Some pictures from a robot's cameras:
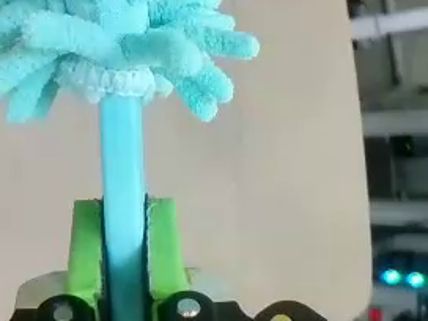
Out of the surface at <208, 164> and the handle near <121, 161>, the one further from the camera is the surface at <208, 164>.
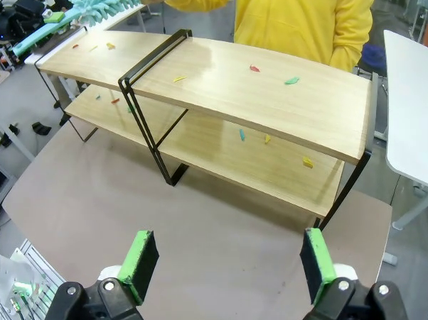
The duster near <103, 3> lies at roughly 37.2 cm from the camera.
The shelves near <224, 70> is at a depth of 43.9 cm.
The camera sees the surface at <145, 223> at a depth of 64.9 cm.
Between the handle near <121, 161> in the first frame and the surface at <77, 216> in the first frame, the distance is 2.1 cm.
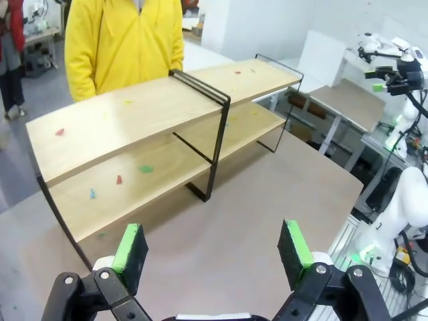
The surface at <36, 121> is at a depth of 39.2 cm.
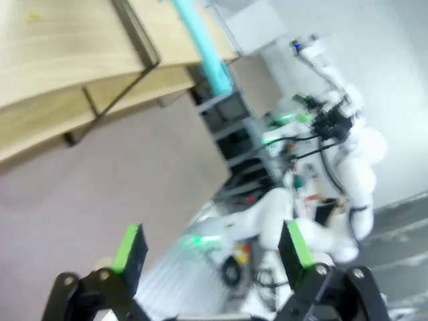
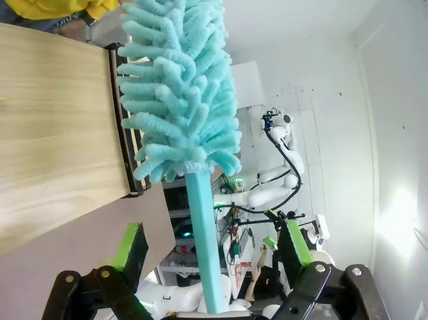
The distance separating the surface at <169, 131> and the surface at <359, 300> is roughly 11.7 cm.
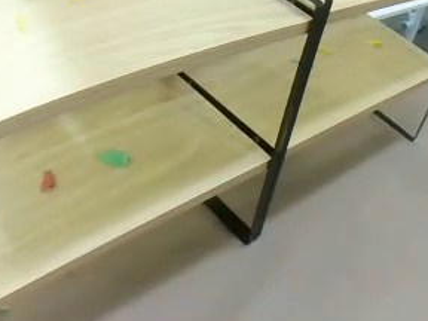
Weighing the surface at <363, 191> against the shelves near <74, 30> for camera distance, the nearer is the shelves near <74, 30>.
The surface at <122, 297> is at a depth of 62.9 cm.
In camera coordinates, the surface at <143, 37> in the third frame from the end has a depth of 35.1 cm.
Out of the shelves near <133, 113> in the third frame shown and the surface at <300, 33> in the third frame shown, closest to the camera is the shelves near <133, 113> in the third frame shown.
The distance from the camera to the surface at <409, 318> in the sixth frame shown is 66.0 cm.
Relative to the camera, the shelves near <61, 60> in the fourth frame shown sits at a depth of 24.0 cm.
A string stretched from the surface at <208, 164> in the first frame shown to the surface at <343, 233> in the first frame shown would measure 24.5 cm.
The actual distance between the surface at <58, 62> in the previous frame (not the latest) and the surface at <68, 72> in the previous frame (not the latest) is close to 1.7 cm.
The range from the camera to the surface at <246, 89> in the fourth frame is 185.0 cm.
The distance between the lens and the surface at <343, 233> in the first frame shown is 67.5 cm.
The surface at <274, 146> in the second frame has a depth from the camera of 55.2 cm.
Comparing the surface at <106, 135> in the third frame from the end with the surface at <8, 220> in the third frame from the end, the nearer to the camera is the surface at <8, 220> in the third frame from the end.
